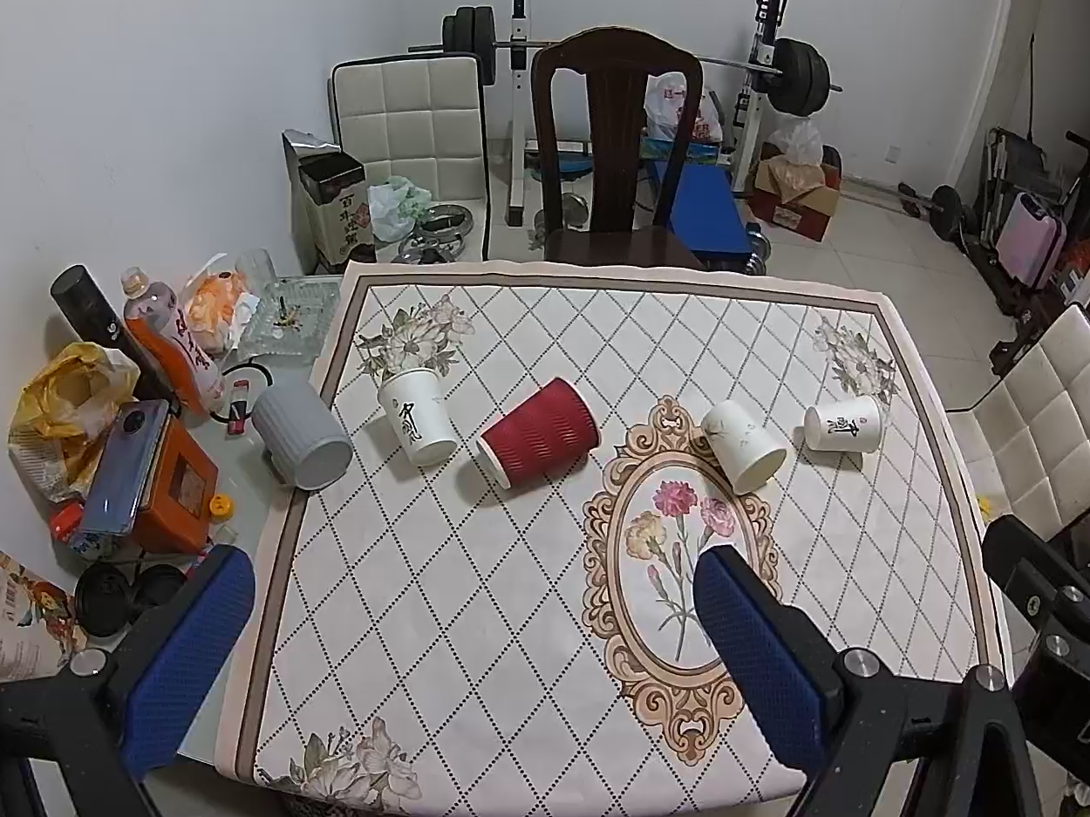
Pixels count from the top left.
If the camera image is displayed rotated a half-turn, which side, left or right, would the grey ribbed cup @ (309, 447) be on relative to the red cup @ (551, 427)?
Right
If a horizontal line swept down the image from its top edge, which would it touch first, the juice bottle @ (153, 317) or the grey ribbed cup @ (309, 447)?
The juice bottle
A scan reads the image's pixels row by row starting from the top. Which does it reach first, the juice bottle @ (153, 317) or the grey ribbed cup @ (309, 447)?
The juice bottle
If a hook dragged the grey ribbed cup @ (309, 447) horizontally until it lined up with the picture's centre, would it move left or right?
Right
